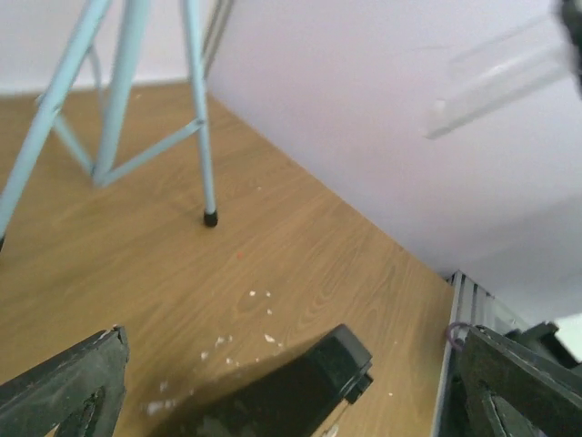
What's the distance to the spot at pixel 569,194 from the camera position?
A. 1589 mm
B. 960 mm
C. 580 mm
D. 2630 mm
C
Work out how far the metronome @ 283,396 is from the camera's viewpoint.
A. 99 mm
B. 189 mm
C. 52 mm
B
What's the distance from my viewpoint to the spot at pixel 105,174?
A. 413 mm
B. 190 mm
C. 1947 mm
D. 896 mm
A
